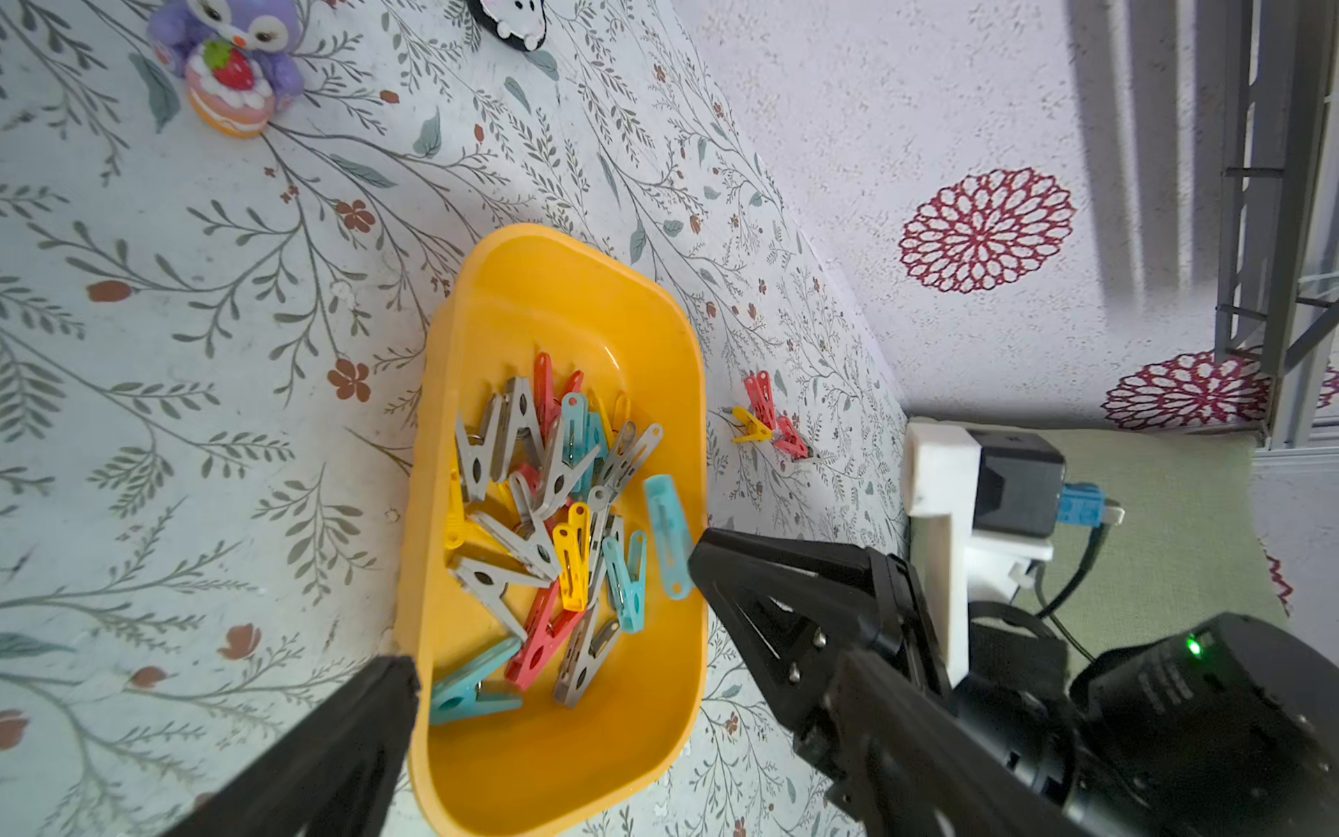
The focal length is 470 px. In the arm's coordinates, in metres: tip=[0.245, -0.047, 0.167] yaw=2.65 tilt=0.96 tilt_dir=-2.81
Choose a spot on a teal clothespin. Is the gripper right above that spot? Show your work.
Teal clothespin: at (457, 702)
Where the gripper would land: (433, 603)
Offset right in the image ≈ 0.032 m
Offset up in the image ≈ -0.052 m
Image right, in the arm's axes = (cos(yaw), sin(yaw)) = (cos(2.65), sin(2.65)) = (-0.882, 0.472)
Image up, in the arm's axes = (-sin(yaw), cos(yaw)) = (-0.472, -0.882)
Move = offset right × image right + offset up × image up = 0.032 × (-0.882, 0.472) + (-0.052) × (-0.472, -0.882) = (-0.004, 0.061) m
Goal = tip + move = (0.245, -0.047) + (-0.004, 0.061) = (0.241, 0.014) m
Distance to move = √((-0.004)² + 0.061²) = 0.061 m
Lined up (within 0.02 m)? 0.061 ≥ 0.02, so no
